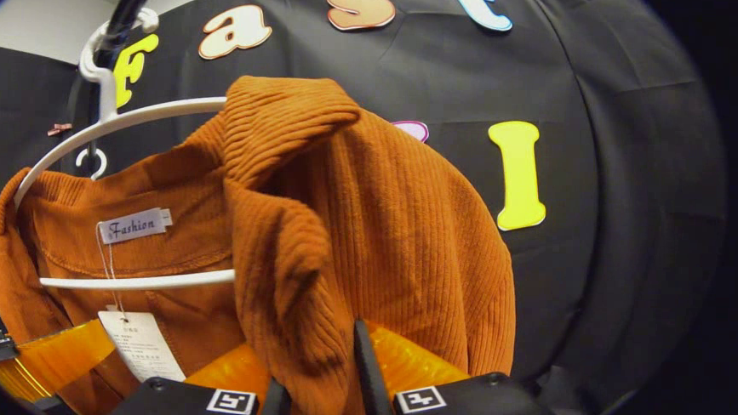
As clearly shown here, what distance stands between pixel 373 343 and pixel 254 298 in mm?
58

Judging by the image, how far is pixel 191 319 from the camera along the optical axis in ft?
0.391

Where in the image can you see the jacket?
(322, 243)

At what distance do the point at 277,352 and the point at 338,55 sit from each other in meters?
0.692

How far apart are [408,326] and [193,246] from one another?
121mm

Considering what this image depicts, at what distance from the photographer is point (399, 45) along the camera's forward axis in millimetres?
577

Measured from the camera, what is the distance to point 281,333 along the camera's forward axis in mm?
91

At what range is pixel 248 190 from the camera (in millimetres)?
84

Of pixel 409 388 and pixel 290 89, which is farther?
pixel 290 89

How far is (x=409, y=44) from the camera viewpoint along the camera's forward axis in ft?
1.892

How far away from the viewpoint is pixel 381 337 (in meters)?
0.115

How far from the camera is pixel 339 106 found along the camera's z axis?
87mm

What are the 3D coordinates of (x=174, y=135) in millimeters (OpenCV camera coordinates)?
(-512, -220, 569)

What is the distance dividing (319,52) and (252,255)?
67.6cm

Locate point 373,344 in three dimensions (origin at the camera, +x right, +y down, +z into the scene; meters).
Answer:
(0.004, 0.069, 0.108)

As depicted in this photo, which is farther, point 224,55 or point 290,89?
point 224,55

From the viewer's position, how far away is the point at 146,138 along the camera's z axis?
562 millimetres

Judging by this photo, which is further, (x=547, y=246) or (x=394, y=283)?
(x=547, y=246)
